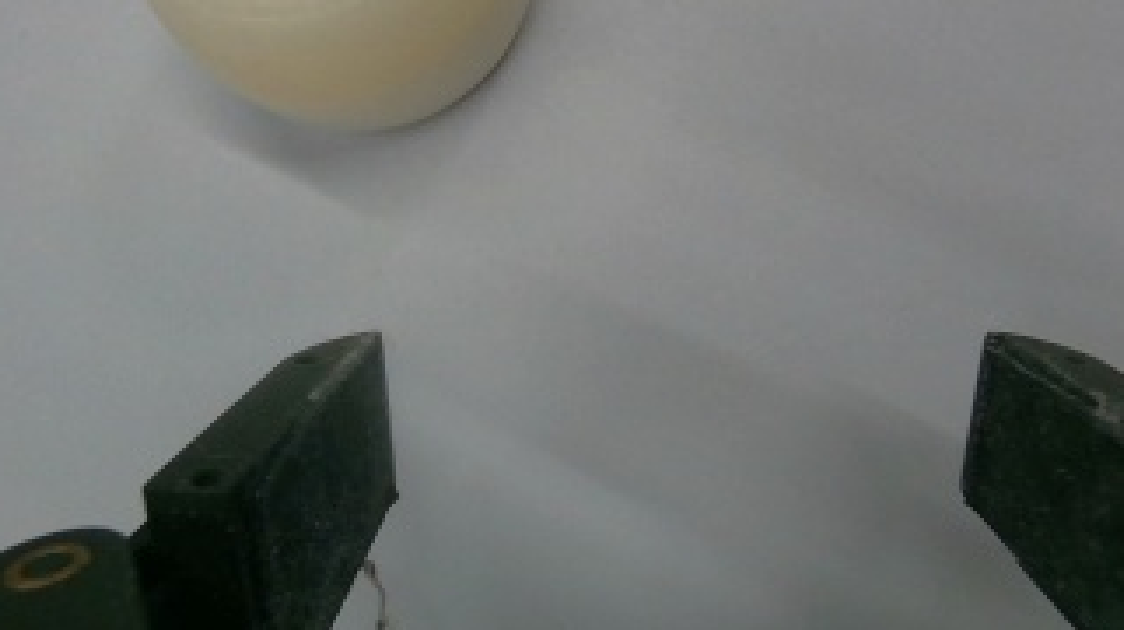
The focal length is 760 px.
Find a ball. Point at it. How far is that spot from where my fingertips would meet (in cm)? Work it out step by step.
Where the fingertips would meet: pixel (678, 379), depth ~ 11.2 cm
Ball: pixel (327, 8), depth ~ 10.9 cm
Forward = object depth - fingertip depth = 10.9 - 11.2 = -0.3 cm
Right of the fingertips ~ -5.1 cm
Down from the fingertips ~ -5.4 cm
Distance = sqrt(forward**2 + right**2 + down**2) = sqrt((-0.3)**2 + (-5.1)**2 + (-5.4)**2) = 7.4 cm
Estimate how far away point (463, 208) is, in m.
0.134
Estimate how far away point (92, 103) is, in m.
0.152
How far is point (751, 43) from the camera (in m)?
0.132
